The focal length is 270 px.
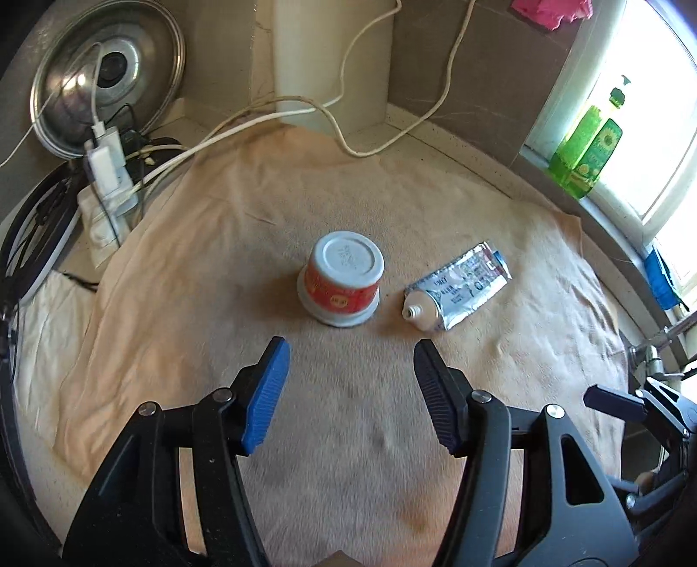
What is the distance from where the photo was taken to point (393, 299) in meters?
0.235

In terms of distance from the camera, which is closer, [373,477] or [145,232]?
[373,477]

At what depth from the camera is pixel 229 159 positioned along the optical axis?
296 mm

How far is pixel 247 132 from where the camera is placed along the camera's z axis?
0.312m

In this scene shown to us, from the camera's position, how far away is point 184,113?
0.386m

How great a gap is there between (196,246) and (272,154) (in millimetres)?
164

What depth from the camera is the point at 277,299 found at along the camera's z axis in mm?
213

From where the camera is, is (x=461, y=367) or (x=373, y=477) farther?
(x=461, y=367)

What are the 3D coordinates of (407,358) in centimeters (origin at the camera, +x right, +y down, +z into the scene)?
(4.6, 6.5, 20.4)

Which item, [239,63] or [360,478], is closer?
[360,478]

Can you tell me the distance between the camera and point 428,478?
14.4 cm

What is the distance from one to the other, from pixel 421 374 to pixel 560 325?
25.8cm

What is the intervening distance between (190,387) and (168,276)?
0.102m

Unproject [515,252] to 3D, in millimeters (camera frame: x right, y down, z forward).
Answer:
(216, -31, 304)

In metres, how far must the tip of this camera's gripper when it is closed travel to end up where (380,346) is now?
0.083

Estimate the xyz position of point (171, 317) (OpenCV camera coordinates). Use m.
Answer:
(-0.144, 0.033, 0.181)

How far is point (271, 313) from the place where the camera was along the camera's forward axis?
0.204 m

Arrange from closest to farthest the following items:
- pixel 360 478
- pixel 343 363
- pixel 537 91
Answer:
pixel 360 478
pixel 343 363
pixel 537 91

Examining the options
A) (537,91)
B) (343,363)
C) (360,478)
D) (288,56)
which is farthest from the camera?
(537,91)

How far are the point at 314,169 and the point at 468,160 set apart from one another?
30.4 centimetres

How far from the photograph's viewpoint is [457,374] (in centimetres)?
8.7

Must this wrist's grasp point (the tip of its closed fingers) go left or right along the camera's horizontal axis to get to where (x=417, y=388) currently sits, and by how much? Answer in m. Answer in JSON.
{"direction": "right", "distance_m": 0.052}

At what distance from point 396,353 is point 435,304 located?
1.96 inches

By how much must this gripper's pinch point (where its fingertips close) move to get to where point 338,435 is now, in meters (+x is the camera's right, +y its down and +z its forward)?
(-0.008, 0.074, 0.030)

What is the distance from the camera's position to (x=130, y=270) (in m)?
0.189

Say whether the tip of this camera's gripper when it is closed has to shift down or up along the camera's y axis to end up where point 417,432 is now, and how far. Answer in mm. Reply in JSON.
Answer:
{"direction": "down", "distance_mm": 79}

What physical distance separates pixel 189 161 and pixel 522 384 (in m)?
0.459
